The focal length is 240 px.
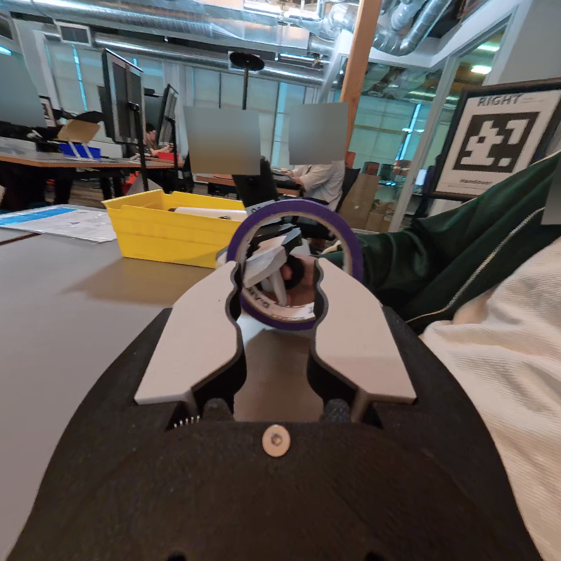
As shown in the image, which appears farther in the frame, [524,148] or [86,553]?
[524,148]

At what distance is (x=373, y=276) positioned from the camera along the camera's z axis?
1.279 feet

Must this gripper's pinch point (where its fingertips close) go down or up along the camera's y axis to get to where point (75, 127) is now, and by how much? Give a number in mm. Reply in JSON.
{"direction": "up", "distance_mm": 1305}

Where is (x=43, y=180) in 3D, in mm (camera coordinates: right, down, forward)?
(-2135, -903, 2117)

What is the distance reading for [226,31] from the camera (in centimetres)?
398.4

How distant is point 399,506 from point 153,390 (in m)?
0.060

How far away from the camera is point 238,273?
0.119m

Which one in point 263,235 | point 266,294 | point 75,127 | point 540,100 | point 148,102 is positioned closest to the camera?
point 266,294

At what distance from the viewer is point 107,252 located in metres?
0.462

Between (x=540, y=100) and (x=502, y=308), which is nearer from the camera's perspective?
(x=502, y=308)

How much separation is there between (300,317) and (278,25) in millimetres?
5671

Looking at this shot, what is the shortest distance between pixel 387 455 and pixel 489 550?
1.7 cm

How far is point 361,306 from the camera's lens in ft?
0.303

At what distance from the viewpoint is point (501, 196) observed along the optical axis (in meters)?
0.314

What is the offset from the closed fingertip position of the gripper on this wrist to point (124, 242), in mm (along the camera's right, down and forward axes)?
(-285, -60, 287)

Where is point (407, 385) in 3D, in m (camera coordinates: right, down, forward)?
(0.035, 0.029, 0.065)

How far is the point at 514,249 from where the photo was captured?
0.889 feet

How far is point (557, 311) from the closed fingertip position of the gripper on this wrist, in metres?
0.259

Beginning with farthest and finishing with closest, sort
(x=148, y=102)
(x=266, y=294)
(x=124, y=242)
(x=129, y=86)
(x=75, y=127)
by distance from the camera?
(x=148, y=102) → (x=75, y=127) → (x=129, y=86) → (x=124, y=242) → (x=266, y=294)

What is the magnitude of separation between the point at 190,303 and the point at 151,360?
0.028 metres

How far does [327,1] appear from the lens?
3025mm

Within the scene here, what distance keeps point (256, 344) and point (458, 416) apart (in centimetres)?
24.4

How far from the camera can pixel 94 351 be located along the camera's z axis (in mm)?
245

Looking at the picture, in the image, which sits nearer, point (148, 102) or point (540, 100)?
point (540, 100)

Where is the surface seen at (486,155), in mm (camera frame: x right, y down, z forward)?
(621, -378, 708)

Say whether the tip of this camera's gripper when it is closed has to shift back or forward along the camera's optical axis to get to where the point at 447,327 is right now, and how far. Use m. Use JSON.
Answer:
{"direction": "forward", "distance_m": 0.141}

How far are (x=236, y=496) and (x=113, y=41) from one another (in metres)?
7.920
